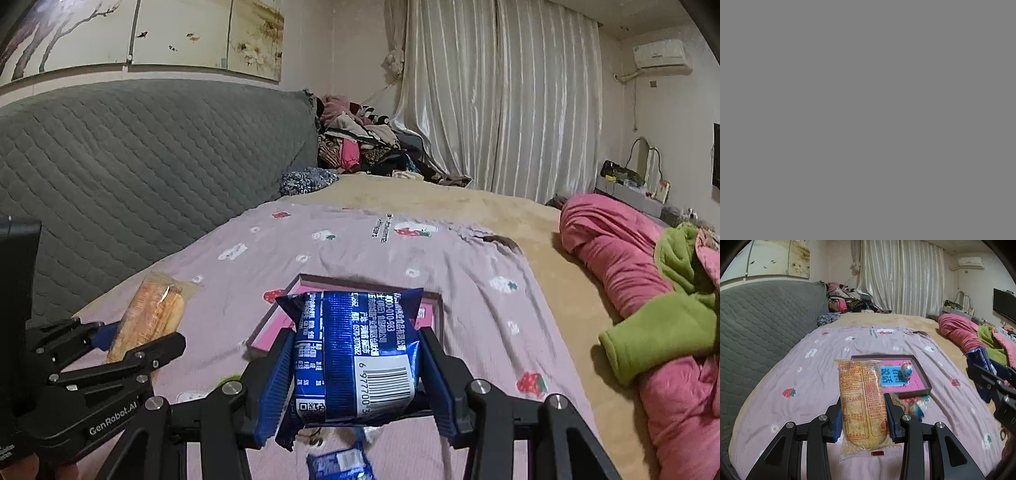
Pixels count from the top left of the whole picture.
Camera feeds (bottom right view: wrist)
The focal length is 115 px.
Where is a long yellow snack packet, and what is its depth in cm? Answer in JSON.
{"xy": [862, 397], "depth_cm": 9.6}
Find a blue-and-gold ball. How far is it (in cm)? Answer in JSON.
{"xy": [907, 370], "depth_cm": 41.2}
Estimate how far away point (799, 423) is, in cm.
26.4
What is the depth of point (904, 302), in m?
2.296
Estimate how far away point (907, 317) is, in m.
1.379
